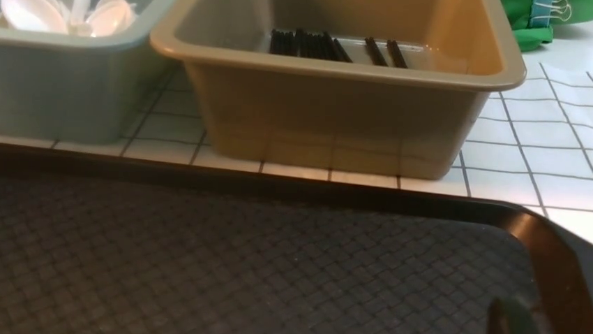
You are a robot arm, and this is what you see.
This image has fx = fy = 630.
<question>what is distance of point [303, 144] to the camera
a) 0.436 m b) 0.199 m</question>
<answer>a) 0.436 m</answer>
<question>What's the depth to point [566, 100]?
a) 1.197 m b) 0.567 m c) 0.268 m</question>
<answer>b) 0.567 m</answer>
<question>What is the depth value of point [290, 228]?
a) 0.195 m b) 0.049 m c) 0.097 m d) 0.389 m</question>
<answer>d) 0.389 m</answer>
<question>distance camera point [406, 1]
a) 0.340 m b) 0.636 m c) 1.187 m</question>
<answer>b) 0.636 m</answer>
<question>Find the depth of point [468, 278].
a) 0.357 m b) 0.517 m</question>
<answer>a) 0.357 m</answer>
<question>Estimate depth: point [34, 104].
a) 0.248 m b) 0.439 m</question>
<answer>b) 0.439 m</answer>
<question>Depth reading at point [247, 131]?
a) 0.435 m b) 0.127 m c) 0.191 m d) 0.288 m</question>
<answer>a) 0.435 m</answer>
